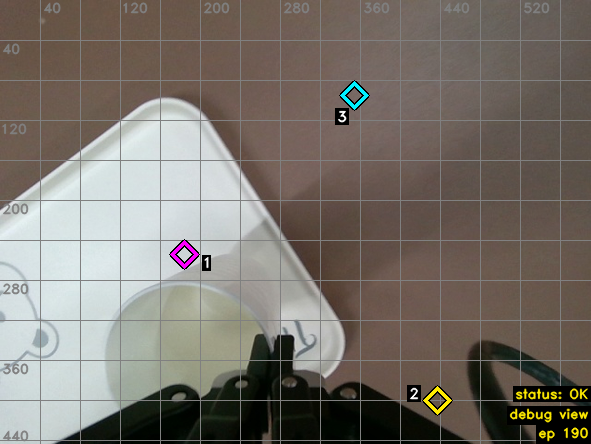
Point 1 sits 25.1 centimetres from the camera.
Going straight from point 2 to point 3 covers 22.2 centimetres.
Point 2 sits 25.7 centimetres from the camera.
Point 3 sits 23.1 centimetres from the camera.
